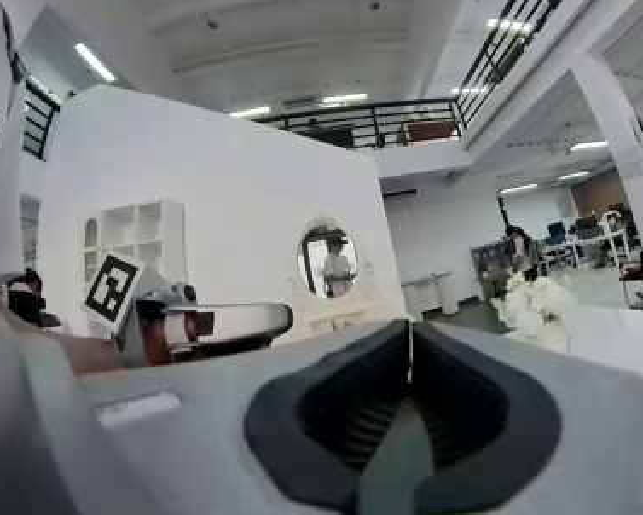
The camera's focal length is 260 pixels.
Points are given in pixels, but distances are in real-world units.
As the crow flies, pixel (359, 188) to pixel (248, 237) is 1.026 m.
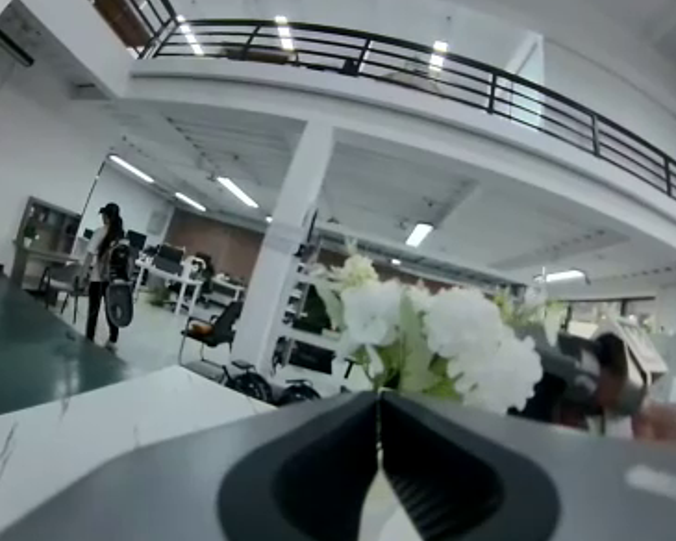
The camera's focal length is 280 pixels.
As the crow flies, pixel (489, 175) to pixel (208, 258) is 6.244 m.
